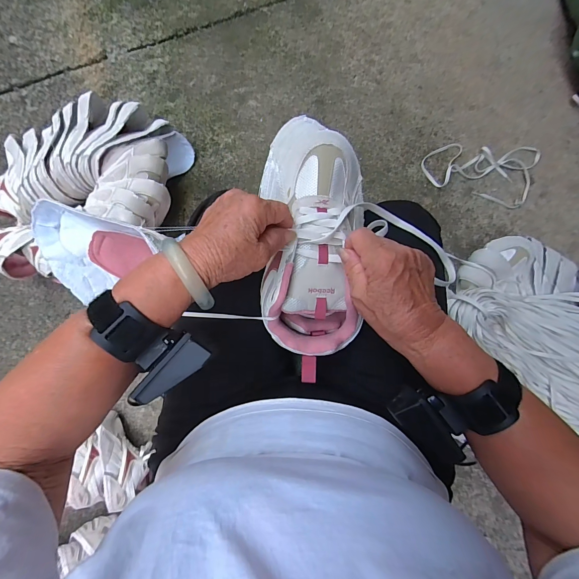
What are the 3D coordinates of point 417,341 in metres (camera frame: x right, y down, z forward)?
(0.103, 0.042, 0.250)

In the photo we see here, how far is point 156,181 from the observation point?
0.711 metres

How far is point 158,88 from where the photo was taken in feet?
2.859

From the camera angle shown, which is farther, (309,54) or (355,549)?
(309,54)

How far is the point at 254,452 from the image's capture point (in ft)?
0.944

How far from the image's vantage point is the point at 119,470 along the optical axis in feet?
2.299

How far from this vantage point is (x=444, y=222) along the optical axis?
0.801 m

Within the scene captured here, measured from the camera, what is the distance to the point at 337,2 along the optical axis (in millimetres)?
854

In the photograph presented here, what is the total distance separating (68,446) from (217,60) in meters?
0.987

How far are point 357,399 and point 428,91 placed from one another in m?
0.857

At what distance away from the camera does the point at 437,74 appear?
82.7 cm

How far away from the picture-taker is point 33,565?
6.78 inches

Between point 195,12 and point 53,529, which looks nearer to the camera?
point 53,529

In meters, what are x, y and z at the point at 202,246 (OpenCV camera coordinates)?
(-0.069, -0.033, 0.244)

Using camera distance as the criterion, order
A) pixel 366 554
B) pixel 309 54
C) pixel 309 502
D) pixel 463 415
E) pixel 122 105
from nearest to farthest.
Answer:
1. pixel 366 554
2. pixel 309 502
3. pixel 463 415
4. pixel 122 105
5. pixel 309 54

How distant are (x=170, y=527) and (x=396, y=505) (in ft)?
0.483

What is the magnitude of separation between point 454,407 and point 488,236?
2.265ft

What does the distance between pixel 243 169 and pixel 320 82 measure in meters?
0.315

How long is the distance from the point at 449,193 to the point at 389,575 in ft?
2.713

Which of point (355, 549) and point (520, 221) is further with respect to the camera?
point (520, 221)

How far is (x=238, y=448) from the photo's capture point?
0.965 ft

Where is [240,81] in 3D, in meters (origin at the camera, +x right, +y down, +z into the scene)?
(-0.137, -0.575, 0.860)

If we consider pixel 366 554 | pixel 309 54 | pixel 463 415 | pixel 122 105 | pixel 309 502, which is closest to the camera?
pixel 366 554
